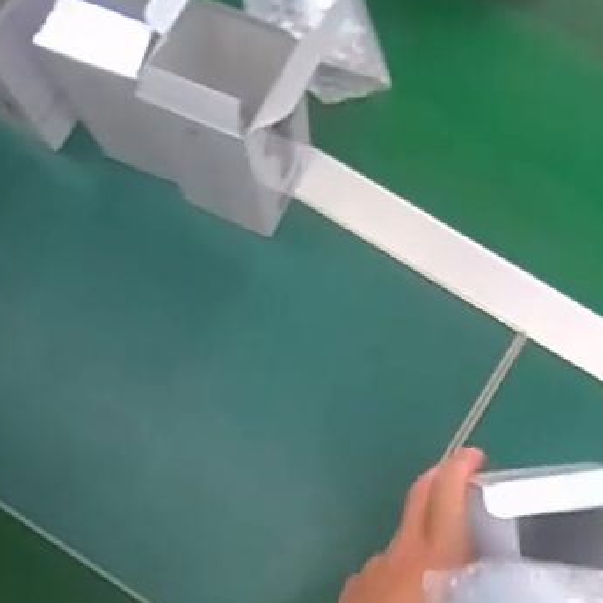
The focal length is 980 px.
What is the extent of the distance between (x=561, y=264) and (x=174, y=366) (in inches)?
12.52

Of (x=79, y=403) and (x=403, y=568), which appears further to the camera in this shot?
(x=79, y=403)

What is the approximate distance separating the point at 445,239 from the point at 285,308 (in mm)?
129

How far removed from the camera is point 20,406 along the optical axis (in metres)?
0.924

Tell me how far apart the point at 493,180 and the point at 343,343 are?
17.5 cm

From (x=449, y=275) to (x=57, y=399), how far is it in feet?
1.286

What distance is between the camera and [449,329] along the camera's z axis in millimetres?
698

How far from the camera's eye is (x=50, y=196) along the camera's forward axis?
2.690 ft

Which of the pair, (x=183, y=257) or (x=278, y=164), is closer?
(x=278, y=164)

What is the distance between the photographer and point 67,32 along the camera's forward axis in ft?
1.935

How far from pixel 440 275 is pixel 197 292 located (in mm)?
194

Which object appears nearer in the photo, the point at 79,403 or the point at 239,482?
the point at 239,482

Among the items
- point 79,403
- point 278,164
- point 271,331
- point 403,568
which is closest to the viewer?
point 403,568

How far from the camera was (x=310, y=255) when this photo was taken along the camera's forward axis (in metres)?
0.725

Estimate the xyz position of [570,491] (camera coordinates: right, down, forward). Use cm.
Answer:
(12.4, 8.8, 44.2)

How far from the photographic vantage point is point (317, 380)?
736mm

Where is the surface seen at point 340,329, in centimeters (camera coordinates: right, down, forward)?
(2.9, 2.1, 72.6)

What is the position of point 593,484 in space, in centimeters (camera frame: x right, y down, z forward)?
(13.5, 8.5, 44.3)

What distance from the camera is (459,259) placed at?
0.711 m

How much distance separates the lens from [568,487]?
44.4 centimetres

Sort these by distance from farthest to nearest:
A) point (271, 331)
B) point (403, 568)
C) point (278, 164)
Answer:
point (271, 331) → point (278, 164) → point (403, 568)

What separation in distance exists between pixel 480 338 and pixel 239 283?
18.8cm

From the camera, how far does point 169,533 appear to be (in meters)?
0.820
